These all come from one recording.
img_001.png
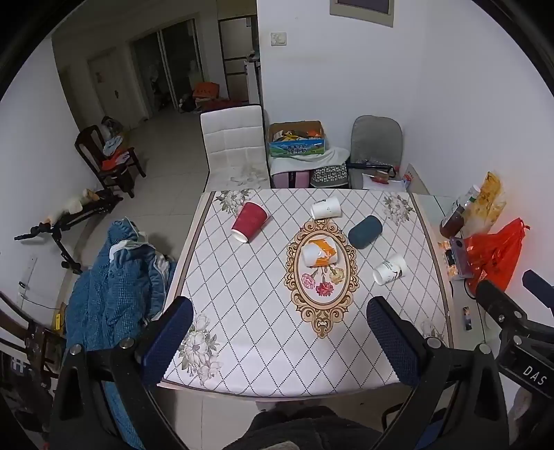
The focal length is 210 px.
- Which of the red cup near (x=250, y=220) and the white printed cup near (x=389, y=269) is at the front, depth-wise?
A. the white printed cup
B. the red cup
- A.
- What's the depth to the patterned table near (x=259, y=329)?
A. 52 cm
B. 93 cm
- A.
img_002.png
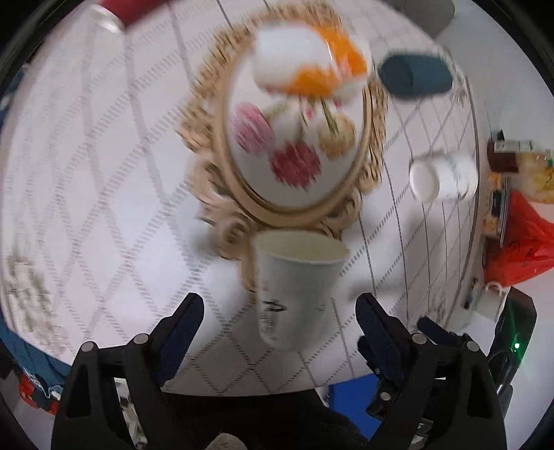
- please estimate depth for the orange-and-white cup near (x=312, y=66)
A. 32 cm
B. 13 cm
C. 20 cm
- B.
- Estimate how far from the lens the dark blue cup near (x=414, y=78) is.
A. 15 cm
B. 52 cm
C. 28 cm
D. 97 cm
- A.
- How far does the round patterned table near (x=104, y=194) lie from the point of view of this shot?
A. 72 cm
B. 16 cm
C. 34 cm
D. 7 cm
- B.
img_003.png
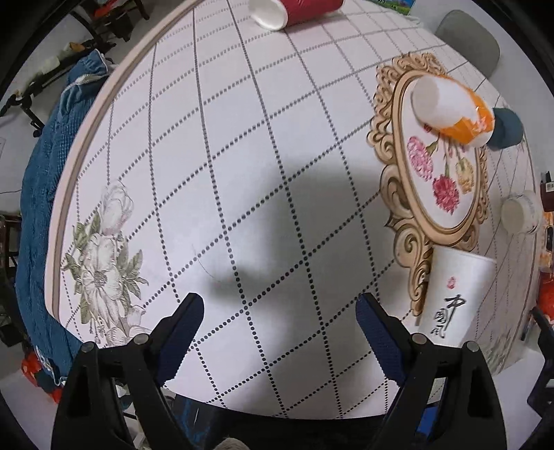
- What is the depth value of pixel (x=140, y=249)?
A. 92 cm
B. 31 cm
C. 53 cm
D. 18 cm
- D.
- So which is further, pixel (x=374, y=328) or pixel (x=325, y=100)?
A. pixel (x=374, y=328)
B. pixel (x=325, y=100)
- B.
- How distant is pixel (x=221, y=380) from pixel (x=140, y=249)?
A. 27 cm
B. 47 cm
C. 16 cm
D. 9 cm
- C.
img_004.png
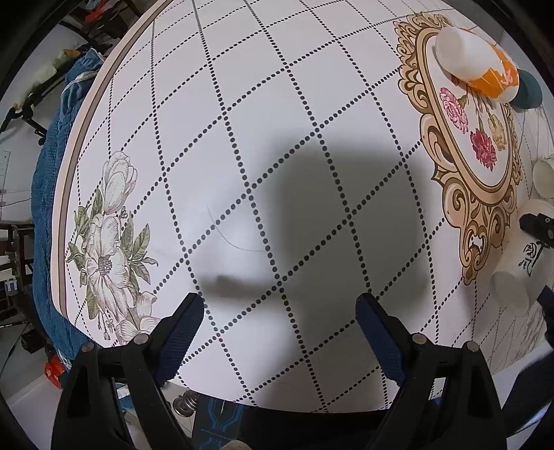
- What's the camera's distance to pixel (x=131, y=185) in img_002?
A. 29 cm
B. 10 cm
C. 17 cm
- C.
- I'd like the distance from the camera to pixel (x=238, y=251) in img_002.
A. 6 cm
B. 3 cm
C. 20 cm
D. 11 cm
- C.
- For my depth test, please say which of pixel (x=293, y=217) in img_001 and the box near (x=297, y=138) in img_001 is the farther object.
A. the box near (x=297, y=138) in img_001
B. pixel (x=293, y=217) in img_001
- A.
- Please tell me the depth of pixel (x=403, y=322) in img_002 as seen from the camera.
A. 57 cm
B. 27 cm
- B.
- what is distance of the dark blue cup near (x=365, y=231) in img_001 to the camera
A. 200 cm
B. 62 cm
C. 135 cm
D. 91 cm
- B.
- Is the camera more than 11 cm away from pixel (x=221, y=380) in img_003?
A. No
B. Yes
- B.
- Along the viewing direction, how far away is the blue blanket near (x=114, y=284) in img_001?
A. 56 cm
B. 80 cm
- B.
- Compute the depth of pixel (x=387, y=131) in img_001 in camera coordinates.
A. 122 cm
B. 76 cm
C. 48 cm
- A.
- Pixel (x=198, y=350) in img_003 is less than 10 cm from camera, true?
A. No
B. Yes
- A.
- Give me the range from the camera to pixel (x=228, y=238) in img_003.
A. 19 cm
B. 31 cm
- A.
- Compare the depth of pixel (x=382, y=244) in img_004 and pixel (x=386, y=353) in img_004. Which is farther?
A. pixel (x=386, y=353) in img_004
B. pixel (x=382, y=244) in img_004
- B.
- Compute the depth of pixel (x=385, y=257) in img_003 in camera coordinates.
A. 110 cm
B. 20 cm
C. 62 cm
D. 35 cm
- B.
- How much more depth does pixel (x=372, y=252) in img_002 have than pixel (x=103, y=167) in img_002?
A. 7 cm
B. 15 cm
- A.
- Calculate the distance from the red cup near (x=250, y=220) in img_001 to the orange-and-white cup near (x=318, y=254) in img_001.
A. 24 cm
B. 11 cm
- A.
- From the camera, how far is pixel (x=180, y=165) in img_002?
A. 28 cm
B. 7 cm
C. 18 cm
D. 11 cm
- C.
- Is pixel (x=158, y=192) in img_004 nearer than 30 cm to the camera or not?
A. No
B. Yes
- B.
